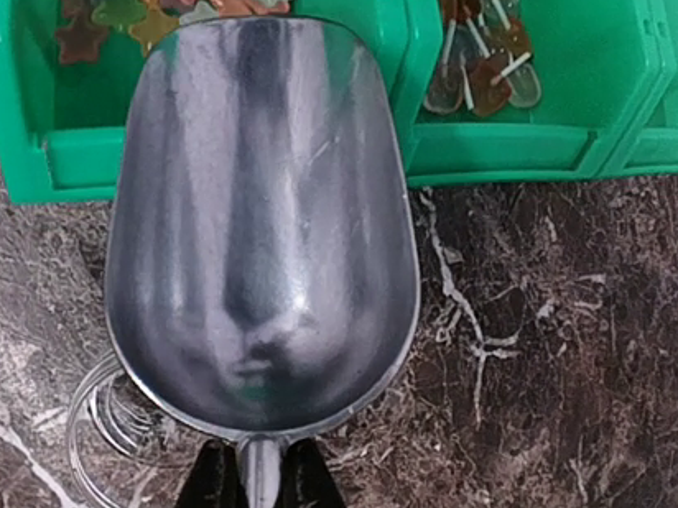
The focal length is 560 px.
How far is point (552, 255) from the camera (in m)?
0.293
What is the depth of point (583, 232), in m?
0.297
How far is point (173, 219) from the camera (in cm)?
10.0
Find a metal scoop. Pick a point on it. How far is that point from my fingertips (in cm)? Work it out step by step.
Where the fingertips would meet: at (258, 462), depth ≈ 9.4 cm
Metal scoop: at (262, 283), depth ≈ 9.5 cm
Forward = object depth − fingertip depth = 9.5 − 9.4 = 0.1 cm
Right of the fingertips ≈ 0.1 cm
Down from the fingertips ≈ -3.4 cm
Straight-line distance = √(forward² + right² + down²) = √(0.1² + 0.1² + (-3.4)²) = 3.4 cm
